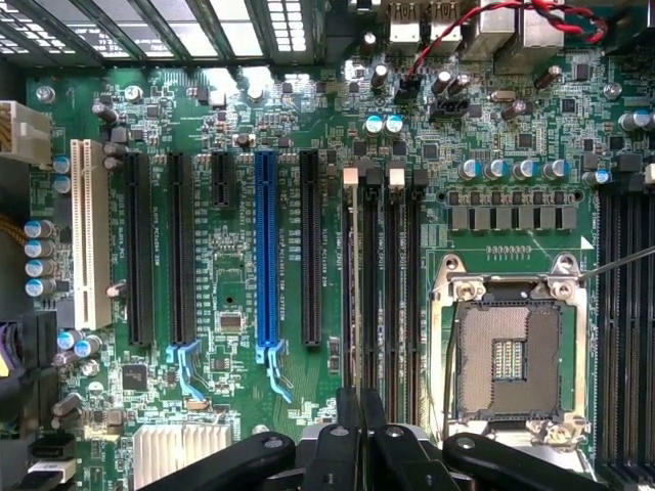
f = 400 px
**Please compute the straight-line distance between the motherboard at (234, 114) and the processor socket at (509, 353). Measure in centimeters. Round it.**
18 centimeters

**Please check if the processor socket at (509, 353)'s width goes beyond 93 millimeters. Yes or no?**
No

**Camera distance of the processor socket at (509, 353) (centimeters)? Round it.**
19 centimeters

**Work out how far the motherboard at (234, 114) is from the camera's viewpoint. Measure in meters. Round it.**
0.19 meters

